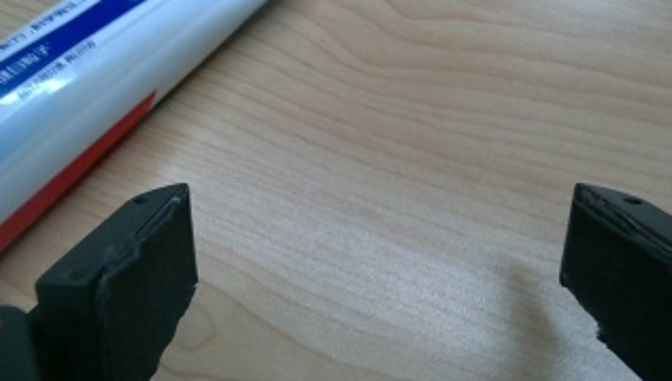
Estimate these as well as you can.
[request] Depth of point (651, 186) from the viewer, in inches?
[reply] 4.9 in
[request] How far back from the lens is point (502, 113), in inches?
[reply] 5.5 in
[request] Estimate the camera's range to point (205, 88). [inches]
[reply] 5.9 in
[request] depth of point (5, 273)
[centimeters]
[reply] 12.4 cm
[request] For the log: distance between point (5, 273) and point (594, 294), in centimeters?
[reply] 14.1 cm
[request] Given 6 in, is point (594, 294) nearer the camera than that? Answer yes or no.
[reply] yes
